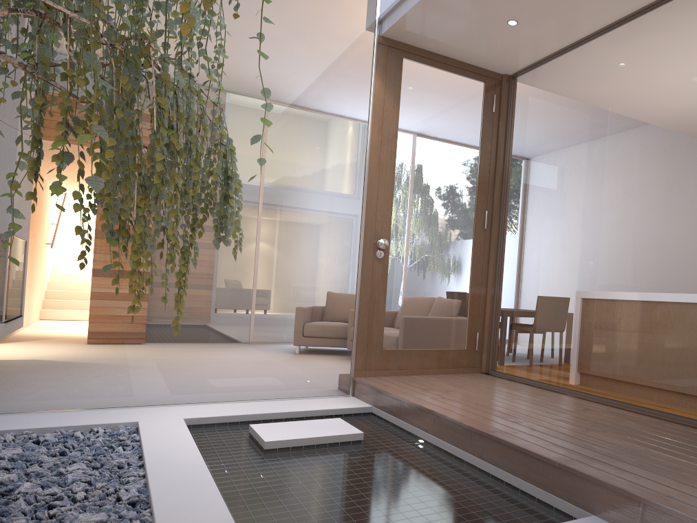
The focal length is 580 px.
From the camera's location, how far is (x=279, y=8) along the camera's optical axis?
164 inches

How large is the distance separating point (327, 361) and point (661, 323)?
2.29 meters

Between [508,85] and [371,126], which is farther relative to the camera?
[508,85]

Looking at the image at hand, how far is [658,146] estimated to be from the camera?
311cm

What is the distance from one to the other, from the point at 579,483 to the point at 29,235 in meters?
3.20

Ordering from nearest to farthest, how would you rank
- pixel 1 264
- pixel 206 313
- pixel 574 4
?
1. pixel 574 4
2. pixel 1 264
3. pixel 206 313

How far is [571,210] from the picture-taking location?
150 inches

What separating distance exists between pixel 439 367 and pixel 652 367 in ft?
6.01

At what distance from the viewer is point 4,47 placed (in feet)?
12.2

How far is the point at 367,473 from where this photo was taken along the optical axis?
2.60 m

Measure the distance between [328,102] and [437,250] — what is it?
4.28 feet

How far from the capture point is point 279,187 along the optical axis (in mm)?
4144

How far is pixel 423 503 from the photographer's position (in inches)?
86.2

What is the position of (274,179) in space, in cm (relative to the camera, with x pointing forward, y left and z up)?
(414, 46, 53)

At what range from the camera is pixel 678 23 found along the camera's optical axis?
306cm

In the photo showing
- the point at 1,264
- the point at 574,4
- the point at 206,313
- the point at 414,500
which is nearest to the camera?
the point at 414,500

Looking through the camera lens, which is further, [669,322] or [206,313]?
[206,313]

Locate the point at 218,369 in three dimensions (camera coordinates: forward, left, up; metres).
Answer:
(3.99, 0.78, -0.69)

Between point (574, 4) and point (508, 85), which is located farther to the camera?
point (508, 85)

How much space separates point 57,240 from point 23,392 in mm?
839

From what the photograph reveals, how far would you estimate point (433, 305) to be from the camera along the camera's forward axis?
4.49 m

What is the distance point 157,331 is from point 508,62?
3085 mm

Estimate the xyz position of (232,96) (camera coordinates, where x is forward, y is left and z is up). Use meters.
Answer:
(4.07, 0.71, 1.03)
